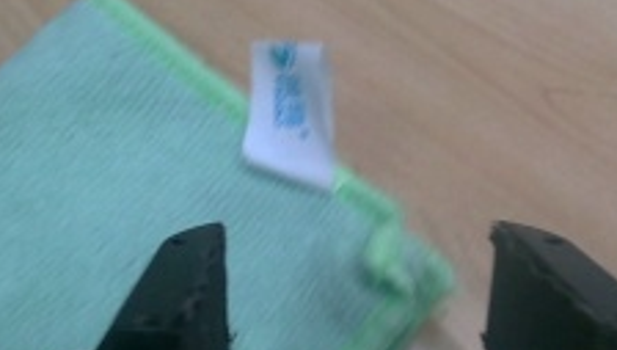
How far into the scene is the spot at pixel <544, 133>, counting from the camera in mm? Use a full sentence. The camera sees the spot at pixel <544, 133> at a depth of 158 mm.
Depth comparison between the spot at pixel <420, 238> and the spot at pixel <117, 53>: which is farther? Use a full sentence. Checking the spot at pixel <420, 238> against the spot at pixel <117, 53>, the farther from the camera turns out to be the spot at pixel <117, 53>.
What is the distance between the camera and the spot at pixel <560, 122> in mm? Use a full sentence. From the lens, the spot at pixel <560, 122> is about 160 mm away.
Would you say the spot at pixel <453, 296> sits under 300 mm away from the camera? Reply YES or NO. YES
Is the spot at pixel <254, 202> or the spot at pixel <257, 23> the nearer one? Use a full sentence. Measured from the camera, the closer of the spot at pixel <254, 202> and the spot at pixel <257, 23> is the spot at pixel <254, 202>.
